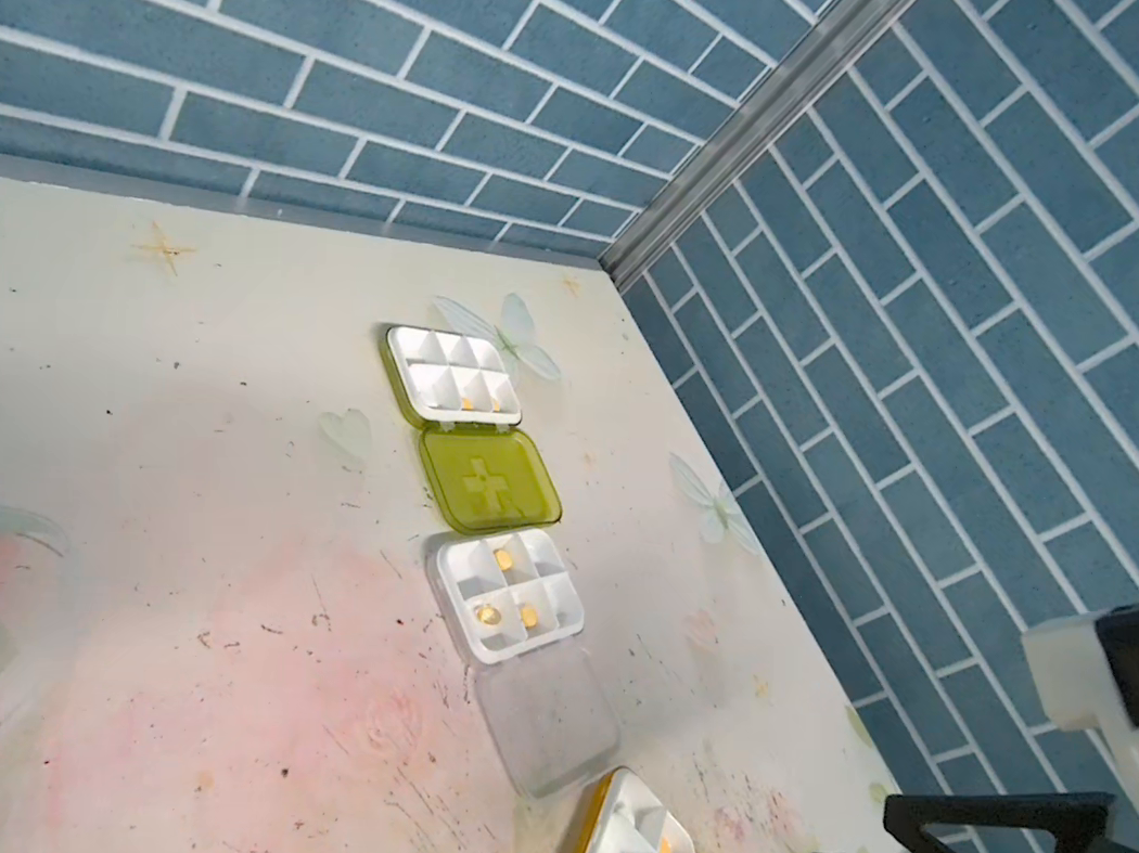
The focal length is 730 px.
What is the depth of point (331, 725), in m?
0.328
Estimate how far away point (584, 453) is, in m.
0.556
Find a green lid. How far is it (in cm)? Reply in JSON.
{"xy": [485, 467], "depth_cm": 46.7}
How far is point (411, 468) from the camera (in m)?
0.435
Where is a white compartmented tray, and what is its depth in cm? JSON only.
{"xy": [449, 367], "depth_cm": 47.4}
